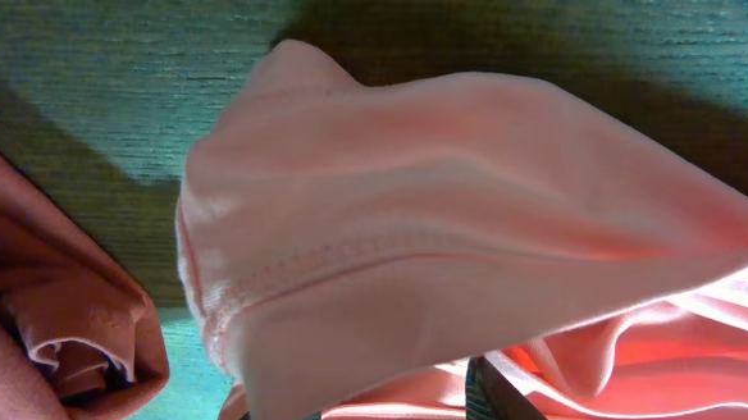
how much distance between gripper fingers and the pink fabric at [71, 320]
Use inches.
about 3.4 inches
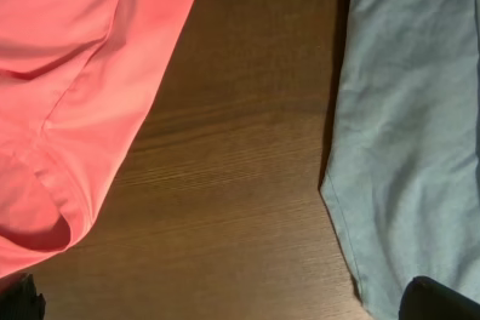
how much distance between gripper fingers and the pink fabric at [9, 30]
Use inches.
about 11.6 inches
